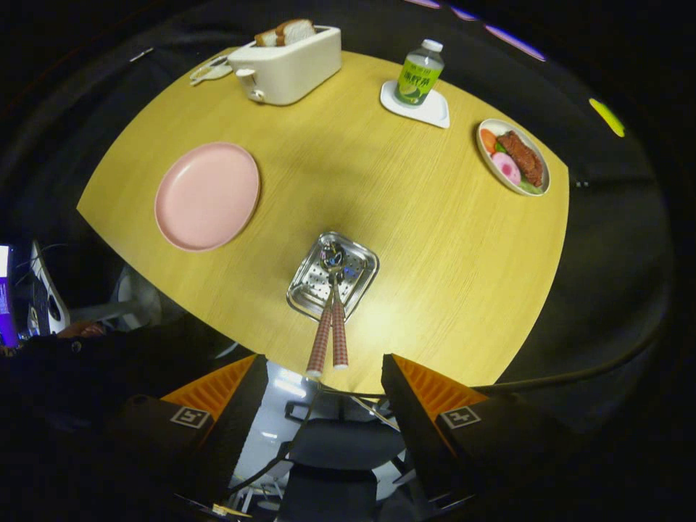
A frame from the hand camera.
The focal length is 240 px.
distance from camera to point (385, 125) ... 35 centimetres.
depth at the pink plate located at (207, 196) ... 33 centimetres.
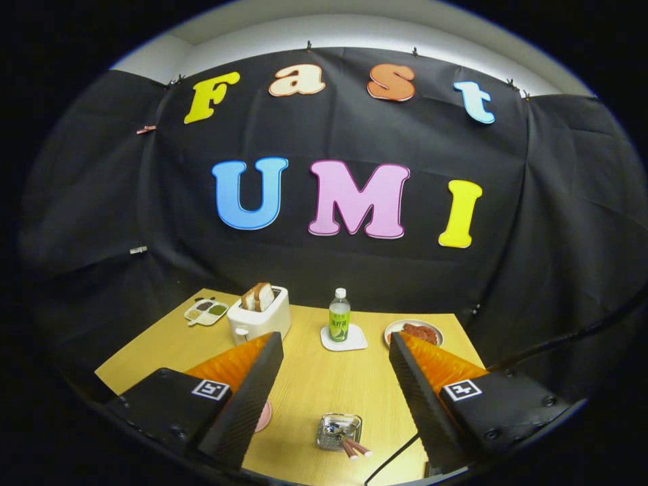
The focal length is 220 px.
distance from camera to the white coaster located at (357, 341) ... 60 centimetres.
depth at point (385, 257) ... 82 centimetres.
